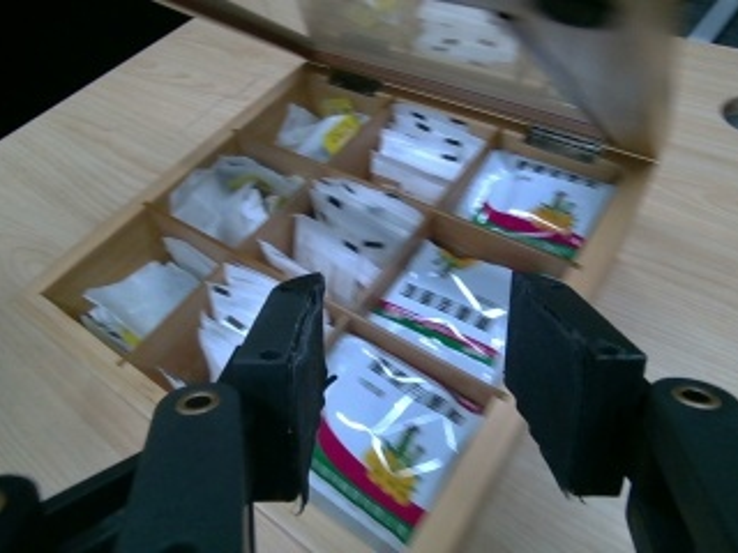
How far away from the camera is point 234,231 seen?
0.265 meters

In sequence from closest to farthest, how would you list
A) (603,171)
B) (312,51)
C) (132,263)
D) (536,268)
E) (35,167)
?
1. (536,268)
2. (603,171)
3. (132,263)
4. (312,51)
5. (35,167)

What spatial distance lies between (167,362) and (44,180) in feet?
0.940

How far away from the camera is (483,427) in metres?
0.175

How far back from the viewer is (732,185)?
12.74 inches

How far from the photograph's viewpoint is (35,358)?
1.016ft

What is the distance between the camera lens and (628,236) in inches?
12.16

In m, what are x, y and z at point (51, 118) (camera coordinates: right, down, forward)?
(-0.298, -0.149, 0.472)

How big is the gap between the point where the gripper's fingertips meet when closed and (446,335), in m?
0.100

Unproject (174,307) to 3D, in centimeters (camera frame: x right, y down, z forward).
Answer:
(-8.7, 1.4, 22.4)

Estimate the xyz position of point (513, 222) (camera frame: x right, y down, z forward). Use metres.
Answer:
(0.070, -0.026, 0.241)

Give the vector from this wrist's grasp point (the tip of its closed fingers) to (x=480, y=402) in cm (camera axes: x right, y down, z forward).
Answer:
(3.2, 4.1, 7.6)

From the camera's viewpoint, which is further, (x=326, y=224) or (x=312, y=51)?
(x=312, y=51)

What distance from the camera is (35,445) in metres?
0.275

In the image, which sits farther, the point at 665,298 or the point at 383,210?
the point at 665,298

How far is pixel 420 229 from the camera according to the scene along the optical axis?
0.778 feet

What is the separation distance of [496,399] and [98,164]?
1.274ft

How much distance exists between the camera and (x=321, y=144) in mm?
307

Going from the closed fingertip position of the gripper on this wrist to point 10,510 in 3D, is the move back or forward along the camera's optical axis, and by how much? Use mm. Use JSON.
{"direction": "back", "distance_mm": 59}

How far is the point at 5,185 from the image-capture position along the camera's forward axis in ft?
1.376

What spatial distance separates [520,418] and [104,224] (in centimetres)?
22.5

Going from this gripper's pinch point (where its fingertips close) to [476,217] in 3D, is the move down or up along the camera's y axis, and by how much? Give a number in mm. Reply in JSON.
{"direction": "up", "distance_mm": 36}

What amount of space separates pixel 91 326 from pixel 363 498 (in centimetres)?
16.8

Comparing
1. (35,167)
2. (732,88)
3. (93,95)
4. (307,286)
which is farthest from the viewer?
(93,95)

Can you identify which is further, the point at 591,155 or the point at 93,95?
the point at 93,95

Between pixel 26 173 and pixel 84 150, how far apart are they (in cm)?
5.0
